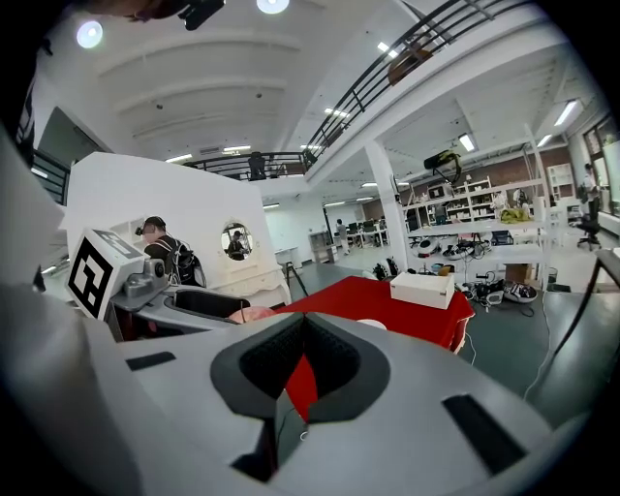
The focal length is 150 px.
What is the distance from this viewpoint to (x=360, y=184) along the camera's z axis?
4.80 m

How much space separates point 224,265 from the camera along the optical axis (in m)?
1.93

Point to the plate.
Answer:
[372,323]

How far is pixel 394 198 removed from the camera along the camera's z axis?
2028 mm

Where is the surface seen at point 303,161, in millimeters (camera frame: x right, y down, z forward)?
(-138, -2722, 4476)

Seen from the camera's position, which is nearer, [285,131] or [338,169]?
[338,169]

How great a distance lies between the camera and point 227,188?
2026mm

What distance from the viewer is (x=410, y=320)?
0.42 m

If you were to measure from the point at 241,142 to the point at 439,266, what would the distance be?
8.34m

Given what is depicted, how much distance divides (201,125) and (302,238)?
5.82m

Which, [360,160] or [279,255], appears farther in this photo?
[279,255]

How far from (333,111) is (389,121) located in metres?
1.70

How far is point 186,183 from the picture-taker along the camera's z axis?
1.68m

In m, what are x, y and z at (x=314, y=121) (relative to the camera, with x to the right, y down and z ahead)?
(0.279, -5.253, 5.237)

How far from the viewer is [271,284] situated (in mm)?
1864

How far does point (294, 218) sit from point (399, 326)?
16.890ft

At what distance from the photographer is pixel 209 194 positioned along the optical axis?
6.153 ft

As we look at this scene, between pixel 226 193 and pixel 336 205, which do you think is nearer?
pixel 226 193
